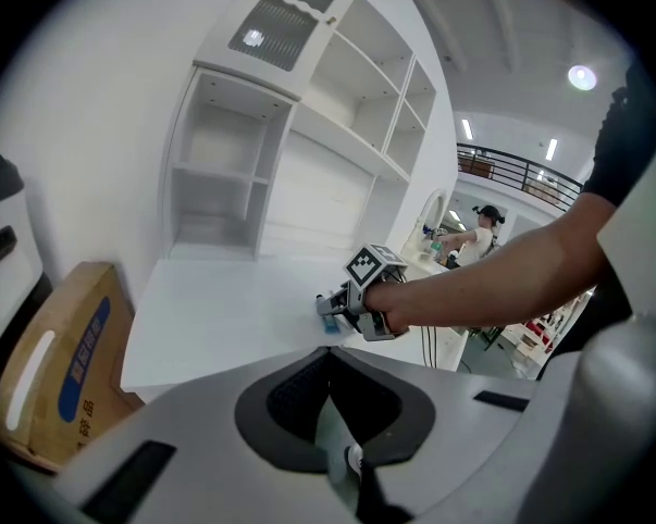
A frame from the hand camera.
Say how far point column 213, row 181 is from point column 269, row 198. Give it in mm. A rough figure will do. Answer in JSON. -> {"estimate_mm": 282}
Would you say point column 213, row 181 is behind point column 356, row 292, depth-wise, from the camera's view? Answer in JSON. -> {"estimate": true}
Can you tell how far point column 220, row 365 is from the camera in mm? A rough figure will do. Answer in JSON. -> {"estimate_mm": 188}
Depth check: which is nearer the camera, point column 235, row 139 or point column 293, row 183? Answer in JSON. -> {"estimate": "point column 235, row 139"}
Would you say point column 269, row 198 or point column 397, row 365 is farther from the camera? Answer in JSON. -> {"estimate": "point column 269, row 198"}
Calculate the distance from point column 356, row 292 to point column 235, row 139. Give it in mm. A rough figure will do. Answer in JSON. -> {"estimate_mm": 683}
